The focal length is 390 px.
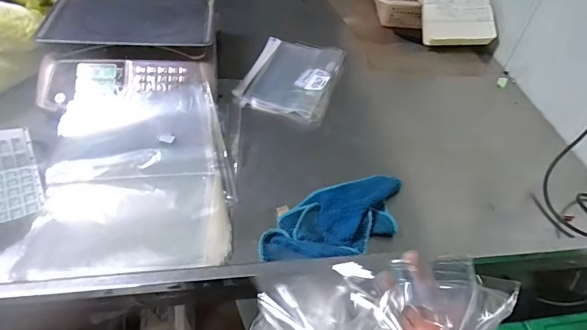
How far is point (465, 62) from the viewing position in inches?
38.96

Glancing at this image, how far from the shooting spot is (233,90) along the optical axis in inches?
33.60

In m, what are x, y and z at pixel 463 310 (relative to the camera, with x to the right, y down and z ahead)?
(0.121, 0.104, 0.279)

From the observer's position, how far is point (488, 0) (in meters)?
1.00

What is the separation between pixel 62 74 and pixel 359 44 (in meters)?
0.66

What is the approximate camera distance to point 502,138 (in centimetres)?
83.3

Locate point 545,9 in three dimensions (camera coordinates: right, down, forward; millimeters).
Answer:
(549, -339, 856)

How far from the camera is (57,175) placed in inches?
25.71

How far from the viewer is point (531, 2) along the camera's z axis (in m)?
0.89

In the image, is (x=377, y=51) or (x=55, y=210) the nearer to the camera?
(x=55, y=210)

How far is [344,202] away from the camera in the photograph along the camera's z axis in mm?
651

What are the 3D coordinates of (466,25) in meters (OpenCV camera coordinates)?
(0.426, -0.345, 0.966)

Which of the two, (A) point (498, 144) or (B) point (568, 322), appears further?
(A) point (498, 144)

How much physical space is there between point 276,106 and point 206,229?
338 mm

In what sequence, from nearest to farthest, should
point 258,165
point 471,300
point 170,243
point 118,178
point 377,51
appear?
point 471,300
point 170,243
point 118,178
point 258,165
point 377,51

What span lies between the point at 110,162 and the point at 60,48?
281 millimetres

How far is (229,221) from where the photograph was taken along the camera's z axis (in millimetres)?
634

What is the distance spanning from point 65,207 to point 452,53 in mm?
937

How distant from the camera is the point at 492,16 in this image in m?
0.99

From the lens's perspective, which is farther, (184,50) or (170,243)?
(184,50)

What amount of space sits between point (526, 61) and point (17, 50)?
1.11 m

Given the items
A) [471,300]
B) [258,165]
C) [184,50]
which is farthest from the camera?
[184,50]

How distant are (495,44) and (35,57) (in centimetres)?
108.3
